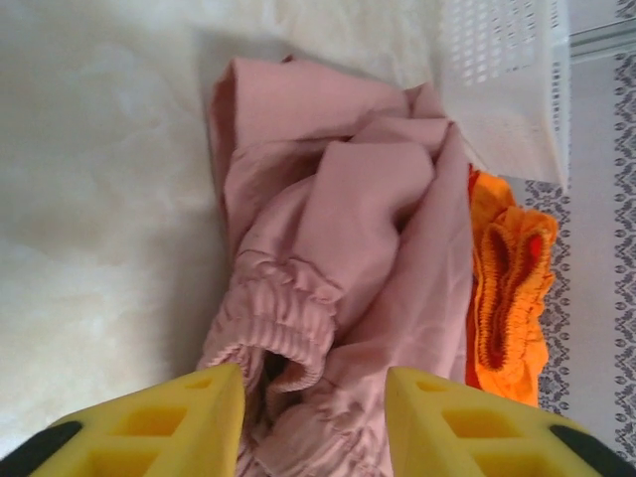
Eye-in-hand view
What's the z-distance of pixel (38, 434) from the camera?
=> I'd estimate 6.1 cm.
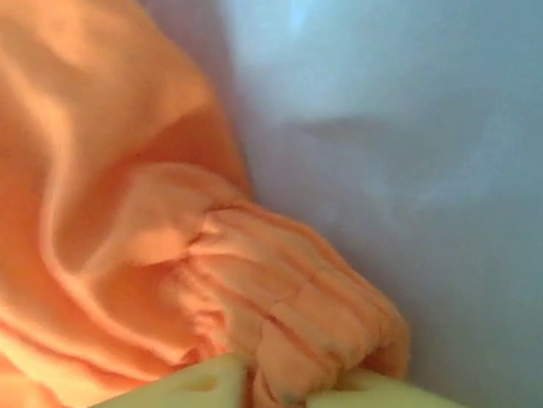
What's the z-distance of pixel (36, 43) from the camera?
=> I'd estimate 11.6 cm.
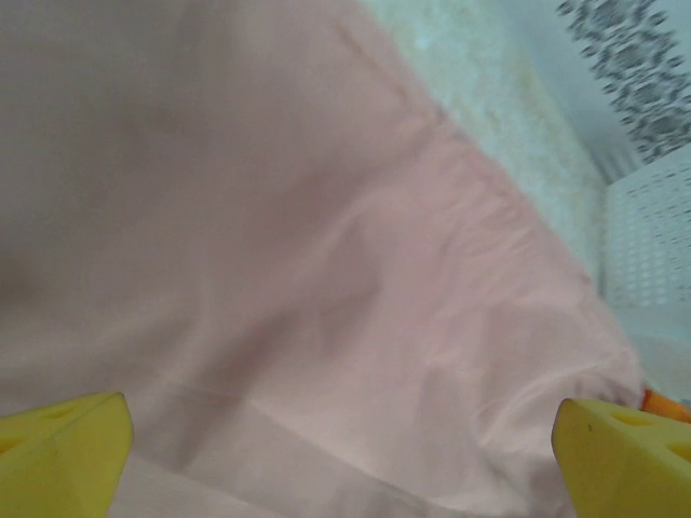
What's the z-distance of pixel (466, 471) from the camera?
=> I'd estimate 26.6 cm.
